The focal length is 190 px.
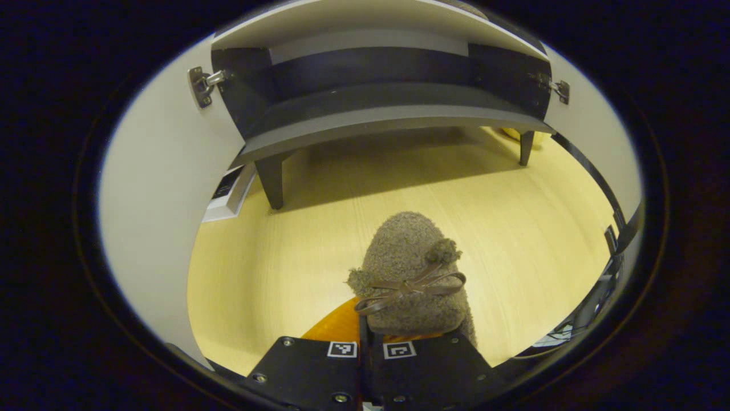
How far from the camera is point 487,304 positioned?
0.109m

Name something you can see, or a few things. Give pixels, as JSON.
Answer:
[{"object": "shoe", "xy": [412, 280]}, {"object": "cabinet", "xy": [365, 117]}]

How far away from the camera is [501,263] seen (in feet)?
0.426

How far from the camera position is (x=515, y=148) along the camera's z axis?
235 mm
